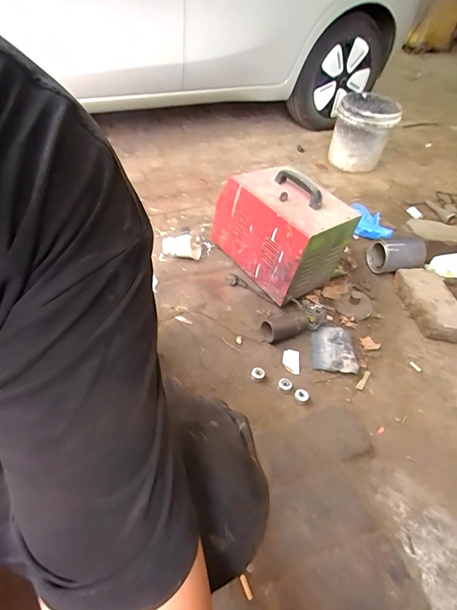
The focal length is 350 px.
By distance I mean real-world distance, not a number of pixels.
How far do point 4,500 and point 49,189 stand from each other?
0.289 m

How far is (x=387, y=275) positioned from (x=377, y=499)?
66.2 centimetres

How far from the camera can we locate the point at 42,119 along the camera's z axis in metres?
0.167

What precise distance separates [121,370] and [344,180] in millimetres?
1603

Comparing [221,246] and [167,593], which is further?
[221,246]

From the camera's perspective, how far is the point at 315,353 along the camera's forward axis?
0.906 meters

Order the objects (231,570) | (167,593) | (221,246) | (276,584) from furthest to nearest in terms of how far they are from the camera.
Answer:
(221,246)
(276,584)
(231,570)
(167,593)

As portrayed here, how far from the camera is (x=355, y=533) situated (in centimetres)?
61.5

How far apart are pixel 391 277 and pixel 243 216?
0.500 meters

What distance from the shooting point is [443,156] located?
1661mm

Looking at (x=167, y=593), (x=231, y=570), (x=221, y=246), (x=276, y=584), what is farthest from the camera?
(x=221, y=246)

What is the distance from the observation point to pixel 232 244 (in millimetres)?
1050

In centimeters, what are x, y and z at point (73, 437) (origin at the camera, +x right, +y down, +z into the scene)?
(-7.5, 6.4, 16.9)

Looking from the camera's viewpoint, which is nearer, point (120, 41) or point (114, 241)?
point (114, 241)

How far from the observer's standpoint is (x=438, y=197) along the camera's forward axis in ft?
4.858

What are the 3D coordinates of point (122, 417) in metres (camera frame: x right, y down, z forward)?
(-0.054, 0.057, 0.179)

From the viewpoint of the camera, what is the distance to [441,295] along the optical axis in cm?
97.9

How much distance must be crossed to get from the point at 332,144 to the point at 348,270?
0.780 metres

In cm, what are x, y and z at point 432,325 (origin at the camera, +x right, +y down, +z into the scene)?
(52.6, 5.3, 90.6)

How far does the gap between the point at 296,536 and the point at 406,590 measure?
185mm

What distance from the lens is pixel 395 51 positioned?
2.154 m

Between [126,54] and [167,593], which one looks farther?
[126,54]

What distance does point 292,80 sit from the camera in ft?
6.286
